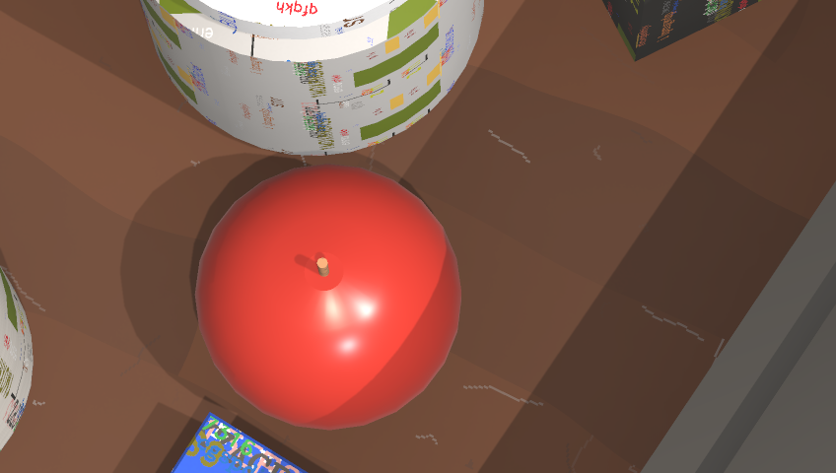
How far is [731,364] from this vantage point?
789mm

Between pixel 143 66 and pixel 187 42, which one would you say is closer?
pixel 187 42

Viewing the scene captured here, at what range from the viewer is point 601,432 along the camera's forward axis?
958 millimetres

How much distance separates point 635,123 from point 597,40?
0.95 inches

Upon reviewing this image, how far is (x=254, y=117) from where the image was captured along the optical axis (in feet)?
3.08

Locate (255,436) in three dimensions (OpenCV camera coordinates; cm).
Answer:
(-4.1, 5.1, 95.9)

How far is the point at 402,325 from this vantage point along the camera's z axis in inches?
35.83

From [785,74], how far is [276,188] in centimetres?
14.5

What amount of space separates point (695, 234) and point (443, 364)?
0.08 m

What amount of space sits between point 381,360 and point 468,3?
0.296 feet

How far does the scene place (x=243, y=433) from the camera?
0.93 metres

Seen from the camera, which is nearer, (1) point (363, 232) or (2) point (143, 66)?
(1) point (363, 232)

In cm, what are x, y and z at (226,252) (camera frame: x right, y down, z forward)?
(-4.7, 0.4, 91.7)

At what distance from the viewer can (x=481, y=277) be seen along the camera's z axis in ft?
3.17

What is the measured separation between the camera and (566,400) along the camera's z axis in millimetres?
960

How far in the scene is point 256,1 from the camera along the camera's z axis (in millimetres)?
860

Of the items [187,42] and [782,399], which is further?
[782,399]

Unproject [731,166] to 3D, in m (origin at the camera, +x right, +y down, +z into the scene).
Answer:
(0.081, -0.018, 0.973)

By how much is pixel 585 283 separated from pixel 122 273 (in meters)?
0.12

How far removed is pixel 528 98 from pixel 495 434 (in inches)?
3.49

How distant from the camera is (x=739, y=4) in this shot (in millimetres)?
974
